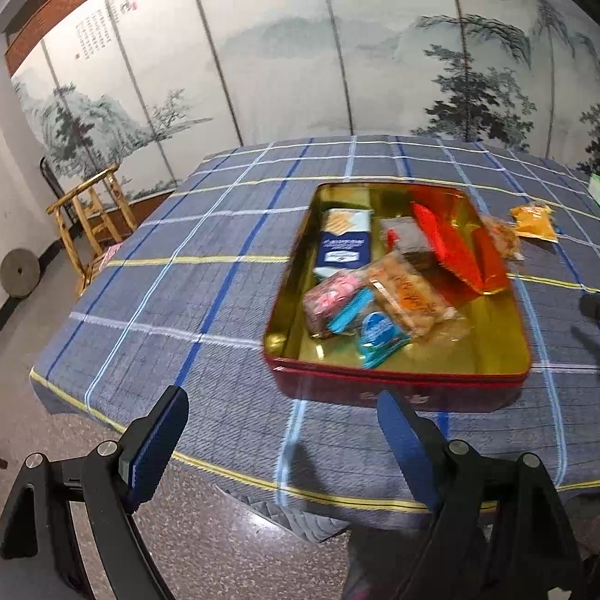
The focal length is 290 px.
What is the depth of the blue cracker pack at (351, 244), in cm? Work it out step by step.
Real size ≈ 5.1 cm
Edges: (319, 244), (370, 244)
Apparent size = 370 − 319 = 51 px
Depth = focal length × real size / apparent size = 290 × 5.1 / 51 = 29.0 cm
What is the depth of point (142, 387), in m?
0.228
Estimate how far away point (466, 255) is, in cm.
22.6
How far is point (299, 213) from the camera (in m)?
0.362
